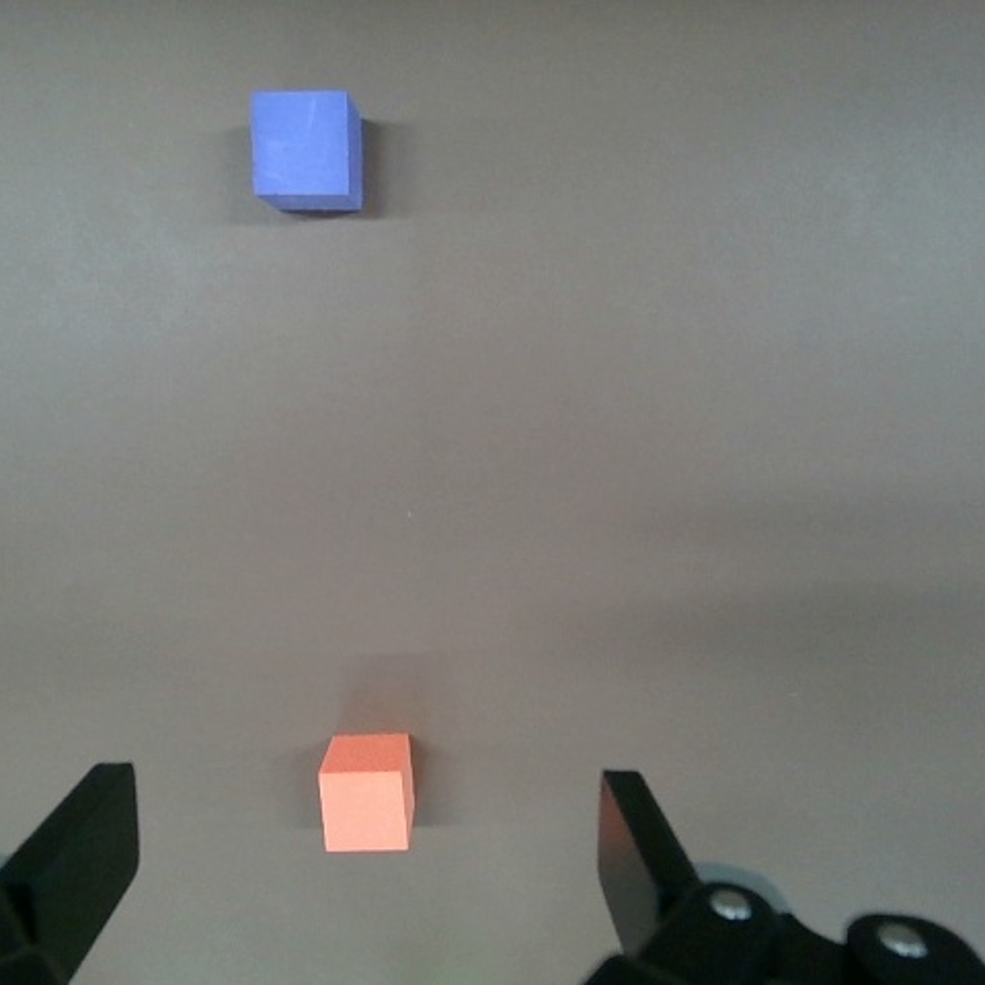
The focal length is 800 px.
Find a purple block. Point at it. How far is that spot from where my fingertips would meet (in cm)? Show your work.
Where the fingertips would meet: at (375, 784), depth: about 16.4 cm
Purple block: at (306, 152), depth: about 49.1 cm
Ahead = object depth - fingertip depth = 49.1 - 16.4 = 32.7 cm
Right of the fingertips: about -6.4 cm
Down from the fingertips: about -27.3 cm
Distance = sqrt(ahead^2 + right^2 + down^2) = sqrt(32.7^2 + (-6.4)^2 + (-27.3)^2) = 43.1 cm
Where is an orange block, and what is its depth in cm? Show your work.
Location: (368, 795)
Edges: (367, 735), (367, 852)
Apparent span = 852 - 735 = 117 px
Physical span: about 8.3 cm
Distance = focal length * physical span / apparent span = 800 * 8.3 / 117 = 56.8 cm
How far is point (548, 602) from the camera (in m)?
0.59
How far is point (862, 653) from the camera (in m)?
0.59
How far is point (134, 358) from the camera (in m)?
0.57
